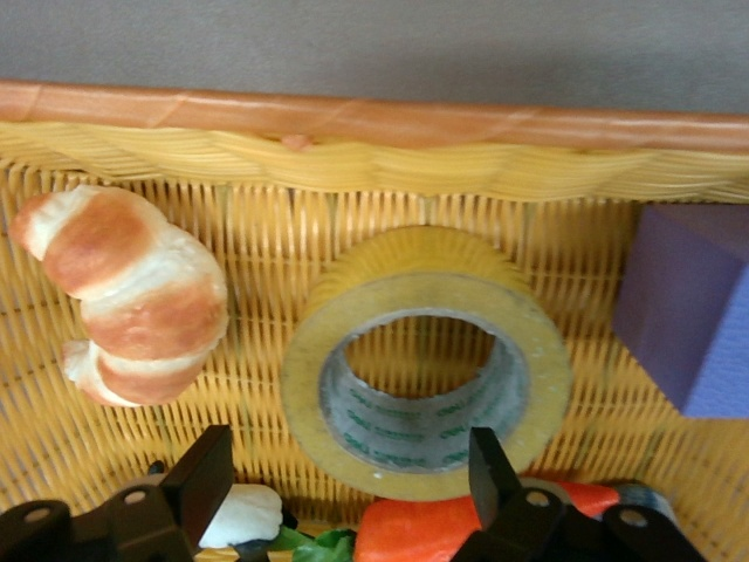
- If the tape were moved to the other side of the purple block at (682, 307), which way would it travel in the picture, right or left?
= right
- Someone behind the camera is looking at the croissant. Which way should they turn their head to see the purple block at (682, 307), right or left?
= right
- Holding the gripper still, which way must the croissant be shifted, right or left as the camera sees it, to end up at the gripper?
= right
- If you swept your eyes up from the bottom edge of the picture, which of the purple block at (682, 307) or the tape would you come to first?
= the tape
